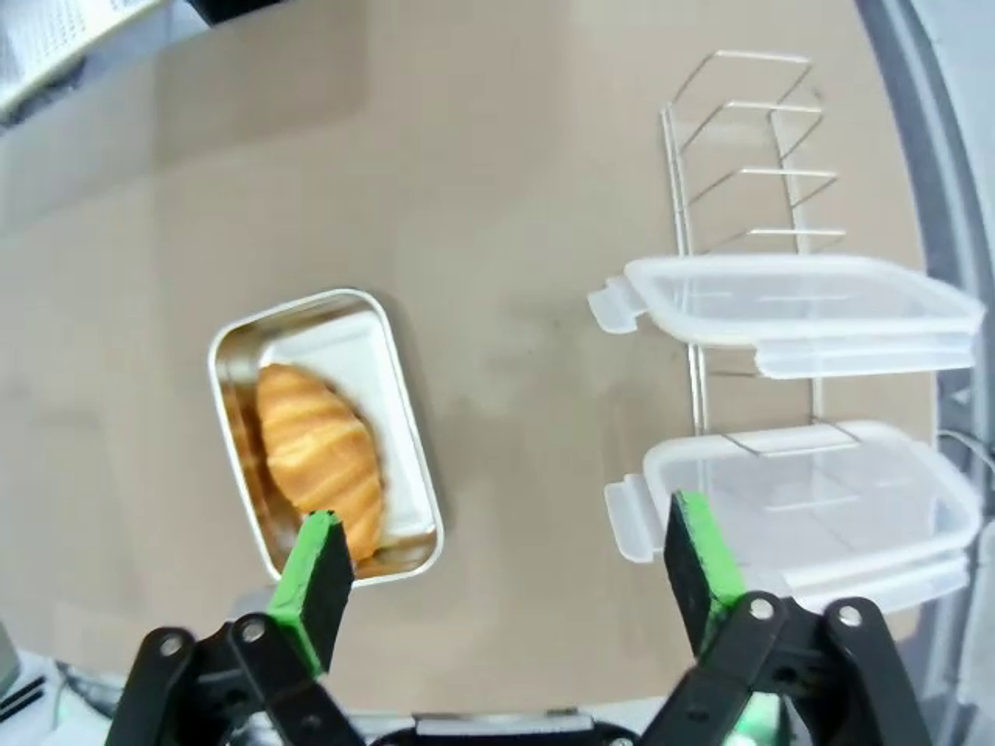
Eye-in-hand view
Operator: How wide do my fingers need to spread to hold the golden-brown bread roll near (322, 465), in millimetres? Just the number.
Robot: 70
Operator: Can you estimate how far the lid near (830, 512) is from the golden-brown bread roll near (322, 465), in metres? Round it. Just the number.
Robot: 0.30
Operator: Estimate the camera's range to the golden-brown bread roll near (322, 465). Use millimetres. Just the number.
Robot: 346
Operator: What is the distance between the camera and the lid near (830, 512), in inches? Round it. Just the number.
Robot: 10
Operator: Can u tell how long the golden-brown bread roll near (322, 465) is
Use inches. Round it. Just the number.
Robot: 5
